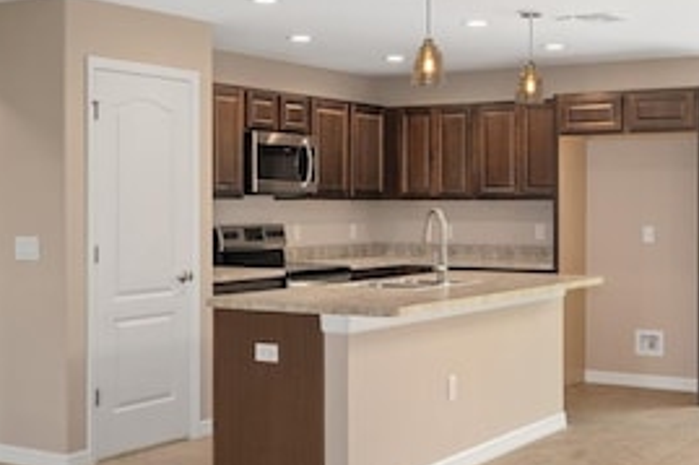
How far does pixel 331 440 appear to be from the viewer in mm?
5421

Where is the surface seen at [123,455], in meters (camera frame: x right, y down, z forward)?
(-1.31, 1.30, 6.78)

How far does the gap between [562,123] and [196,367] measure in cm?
355

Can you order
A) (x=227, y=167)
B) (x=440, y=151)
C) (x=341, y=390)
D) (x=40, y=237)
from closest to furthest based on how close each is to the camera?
(x=341, y=390) → (x=40, y=237) → (x=227, y=167) → (x=440, y=151)

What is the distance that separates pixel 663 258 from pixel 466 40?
99.3 inches

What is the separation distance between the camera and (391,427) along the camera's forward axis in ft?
18.8

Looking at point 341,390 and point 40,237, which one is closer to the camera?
point 341,390

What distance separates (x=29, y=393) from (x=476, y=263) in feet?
15.0

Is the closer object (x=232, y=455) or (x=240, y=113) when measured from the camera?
(x=232, y=455)

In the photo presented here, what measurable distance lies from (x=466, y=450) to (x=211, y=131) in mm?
2701

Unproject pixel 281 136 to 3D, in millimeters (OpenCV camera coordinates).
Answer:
(-504, -713, 8833)

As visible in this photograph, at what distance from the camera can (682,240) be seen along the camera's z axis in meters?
9.21

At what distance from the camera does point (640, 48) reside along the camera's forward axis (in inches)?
336

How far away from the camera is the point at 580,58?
9146mm

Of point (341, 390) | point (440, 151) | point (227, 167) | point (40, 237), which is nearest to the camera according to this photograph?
point (341, 390)

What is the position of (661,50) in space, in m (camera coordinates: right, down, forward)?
(2.27, -1.32, 8.66)

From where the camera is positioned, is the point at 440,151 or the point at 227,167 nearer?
the point at 227,167

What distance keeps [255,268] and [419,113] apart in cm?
235

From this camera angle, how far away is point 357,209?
34.4ft

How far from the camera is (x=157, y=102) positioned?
7059 millimetres

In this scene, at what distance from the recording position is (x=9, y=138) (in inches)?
263

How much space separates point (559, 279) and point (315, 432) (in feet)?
7.97

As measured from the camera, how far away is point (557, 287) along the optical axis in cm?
708
